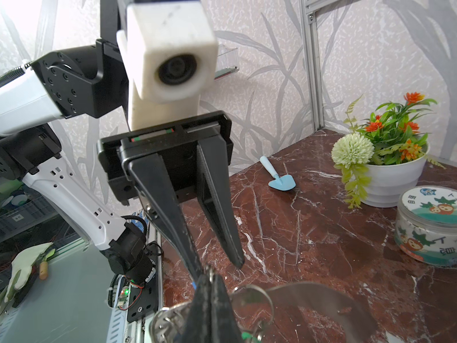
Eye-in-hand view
Which direction and how far sideways to align the fingertips with the flower pot @ column 389, row 178 (m)?
0.338 m right
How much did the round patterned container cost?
I can't tell its price from the photo.
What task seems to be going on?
Robot arms working at a tabletop, exact task unclear
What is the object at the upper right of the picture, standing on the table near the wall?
It is a white pot holding a plant with orange and pale green flowers.
How far must I push the gripper forward so the fingertips line up with the flower pot @ column 389, row 178 (m)?
0.248 m
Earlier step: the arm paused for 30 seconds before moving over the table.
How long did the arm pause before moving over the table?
The arm paused for 30 seconds.
